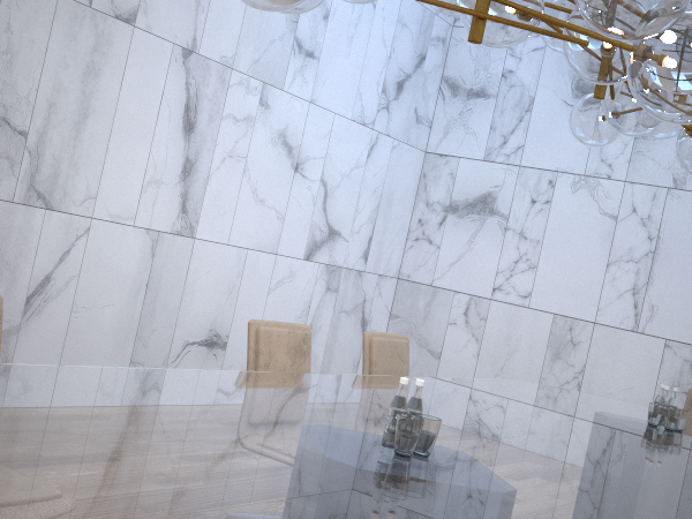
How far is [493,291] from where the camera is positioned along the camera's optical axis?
934cm

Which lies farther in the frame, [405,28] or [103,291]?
[405,28]

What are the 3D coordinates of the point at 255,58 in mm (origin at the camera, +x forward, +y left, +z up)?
(7541, 667, 1485)

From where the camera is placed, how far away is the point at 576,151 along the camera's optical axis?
9066mm

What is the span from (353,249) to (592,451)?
5.36 meters

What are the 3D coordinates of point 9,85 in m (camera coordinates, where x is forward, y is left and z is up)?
(5.83, 1.91, 0.99)

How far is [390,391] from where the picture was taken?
173 inches

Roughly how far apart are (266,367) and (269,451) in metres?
2.01

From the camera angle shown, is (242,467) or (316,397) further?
(316,397)

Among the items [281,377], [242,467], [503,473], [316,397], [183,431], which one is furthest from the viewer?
[281,377]

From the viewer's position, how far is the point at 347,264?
909 cm

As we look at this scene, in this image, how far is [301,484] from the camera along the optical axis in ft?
7.67

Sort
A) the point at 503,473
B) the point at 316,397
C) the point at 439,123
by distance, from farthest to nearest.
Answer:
the point at 439,123 → the point at 316,397 → the point at 503,473

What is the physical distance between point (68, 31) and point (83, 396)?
12.5ft

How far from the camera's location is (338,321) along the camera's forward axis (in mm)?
9139

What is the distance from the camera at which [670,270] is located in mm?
8508

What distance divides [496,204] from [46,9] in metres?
4.77

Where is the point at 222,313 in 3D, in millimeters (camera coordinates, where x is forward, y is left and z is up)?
(7769, 939, -406)

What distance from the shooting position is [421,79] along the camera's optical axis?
9.56m

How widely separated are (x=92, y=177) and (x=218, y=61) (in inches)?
53.3

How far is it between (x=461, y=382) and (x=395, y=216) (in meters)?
4.30

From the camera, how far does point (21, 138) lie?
596 centimetres
